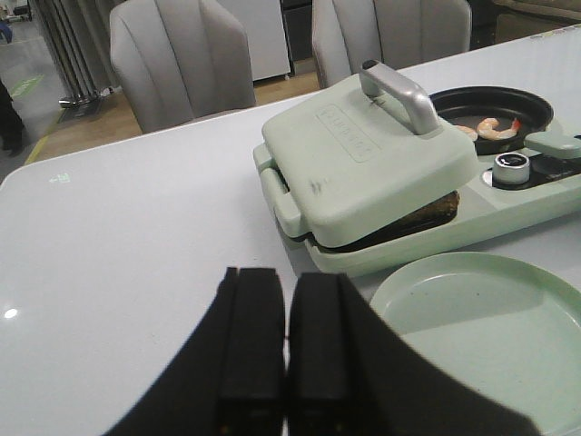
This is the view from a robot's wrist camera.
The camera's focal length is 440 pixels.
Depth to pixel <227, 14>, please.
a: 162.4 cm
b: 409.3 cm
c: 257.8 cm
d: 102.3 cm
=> a
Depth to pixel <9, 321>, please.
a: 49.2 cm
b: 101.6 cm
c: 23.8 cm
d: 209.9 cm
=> a
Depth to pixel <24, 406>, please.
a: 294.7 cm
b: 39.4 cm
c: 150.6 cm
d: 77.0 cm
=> b
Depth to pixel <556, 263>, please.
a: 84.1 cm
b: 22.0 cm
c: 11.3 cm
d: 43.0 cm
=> d
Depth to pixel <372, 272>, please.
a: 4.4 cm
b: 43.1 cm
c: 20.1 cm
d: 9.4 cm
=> b
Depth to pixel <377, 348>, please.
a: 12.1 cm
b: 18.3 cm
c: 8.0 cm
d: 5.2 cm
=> c
